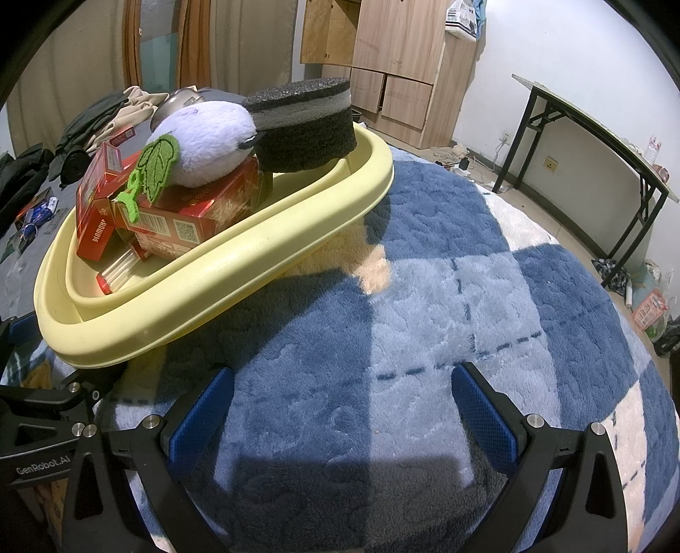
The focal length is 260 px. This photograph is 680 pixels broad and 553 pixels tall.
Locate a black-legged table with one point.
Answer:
[599, 132]

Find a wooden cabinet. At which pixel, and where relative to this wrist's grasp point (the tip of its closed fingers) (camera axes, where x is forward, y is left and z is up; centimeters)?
(395, 68), offset (117.3, -35.7, 156.1)

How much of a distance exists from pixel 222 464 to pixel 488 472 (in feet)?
0.401

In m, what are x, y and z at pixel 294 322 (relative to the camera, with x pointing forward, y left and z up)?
(0.137, 0.025, -0.015)

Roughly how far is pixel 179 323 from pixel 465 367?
13.2 centimetres

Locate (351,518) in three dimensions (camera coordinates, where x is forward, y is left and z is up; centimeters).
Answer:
(8.2, -0.4, -9.5)

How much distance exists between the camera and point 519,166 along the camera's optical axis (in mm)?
1454

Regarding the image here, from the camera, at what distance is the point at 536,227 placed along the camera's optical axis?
18.8 centimetres

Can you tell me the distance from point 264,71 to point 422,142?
138.2cm

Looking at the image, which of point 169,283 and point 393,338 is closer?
point 169,283

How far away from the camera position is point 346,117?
14.9cm

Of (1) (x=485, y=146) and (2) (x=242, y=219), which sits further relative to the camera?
(1) (x=485, y=146)

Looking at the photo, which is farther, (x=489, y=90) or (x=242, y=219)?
(x=489, y=90)

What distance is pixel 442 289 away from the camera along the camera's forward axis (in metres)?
0.155

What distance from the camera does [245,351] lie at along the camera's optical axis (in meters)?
0.126

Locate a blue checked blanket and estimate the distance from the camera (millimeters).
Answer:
(446, 297), 151 millimeters

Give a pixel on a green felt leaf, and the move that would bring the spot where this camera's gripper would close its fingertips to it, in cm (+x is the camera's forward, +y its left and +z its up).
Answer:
[160,167], offset (-2.6, 9.6, 10.2)

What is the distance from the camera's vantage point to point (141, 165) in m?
0.105

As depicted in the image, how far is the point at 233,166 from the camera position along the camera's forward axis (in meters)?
0.131

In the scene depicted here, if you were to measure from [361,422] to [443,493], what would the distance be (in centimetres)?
5.2

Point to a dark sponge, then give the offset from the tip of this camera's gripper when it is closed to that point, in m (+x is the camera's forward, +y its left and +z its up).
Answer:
(306, 123), offset (0.010, 0.023, 0.141)

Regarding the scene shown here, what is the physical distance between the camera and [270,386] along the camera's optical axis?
0.382ft

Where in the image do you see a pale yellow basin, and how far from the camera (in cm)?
[238,272], 11.2 cm
